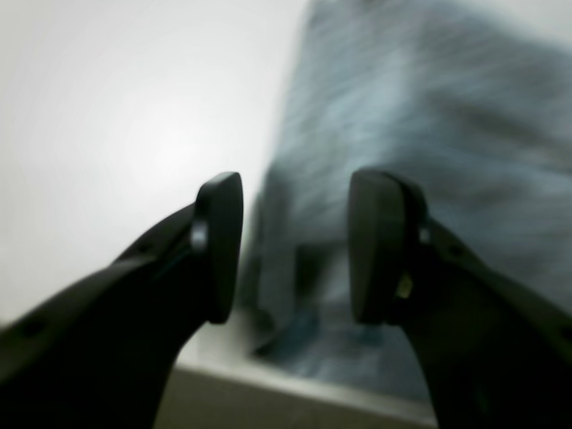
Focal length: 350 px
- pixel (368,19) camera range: 13.8 centimetres.
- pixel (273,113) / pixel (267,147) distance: 1.4 centimetres.
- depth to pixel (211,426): 17.3 centimetres.
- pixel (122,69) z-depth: 15.0 centimetres.
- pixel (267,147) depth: 15.1 centimetres.
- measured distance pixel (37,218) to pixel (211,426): 12.5 centimetres.
